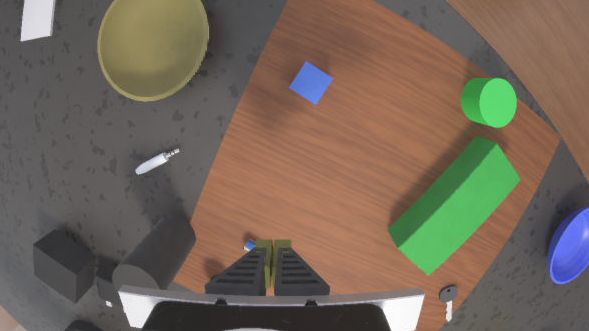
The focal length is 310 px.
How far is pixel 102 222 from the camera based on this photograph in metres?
0.254

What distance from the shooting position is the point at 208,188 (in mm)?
242

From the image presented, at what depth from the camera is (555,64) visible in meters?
0.961

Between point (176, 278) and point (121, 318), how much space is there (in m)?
0.113

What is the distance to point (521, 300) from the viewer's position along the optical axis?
0.276 metres

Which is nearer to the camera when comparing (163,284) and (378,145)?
(163,284)

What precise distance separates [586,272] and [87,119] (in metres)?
0.614

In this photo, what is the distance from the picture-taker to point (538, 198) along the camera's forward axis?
0.793 feet

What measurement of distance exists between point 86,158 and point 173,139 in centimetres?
9.5

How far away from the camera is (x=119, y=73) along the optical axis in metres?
0.203

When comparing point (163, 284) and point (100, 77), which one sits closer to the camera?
point (163, 284)

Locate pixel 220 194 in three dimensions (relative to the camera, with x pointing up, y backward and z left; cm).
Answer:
(-2.3, -24.3, 6.0)

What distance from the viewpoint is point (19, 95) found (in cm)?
22.2

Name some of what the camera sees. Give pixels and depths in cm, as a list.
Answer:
- bowl (153, 39): 20.7 cm
- block (310, 83): 19.9 cm
- cylinder (157, 256): 19.2 cm
- plug (156, 161): 22.9 cm
- key (447, 298): 26.6 cm
- charger (107, 286): 24.7 cm

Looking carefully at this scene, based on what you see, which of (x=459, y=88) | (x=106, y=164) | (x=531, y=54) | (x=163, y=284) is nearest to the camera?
(x=163, y=284)

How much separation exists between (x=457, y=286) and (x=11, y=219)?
51.2 cm

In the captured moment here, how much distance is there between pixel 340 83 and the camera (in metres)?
0.219

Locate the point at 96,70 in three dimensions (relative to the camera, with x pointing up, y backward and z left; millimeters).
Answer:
(81, -217, 169)
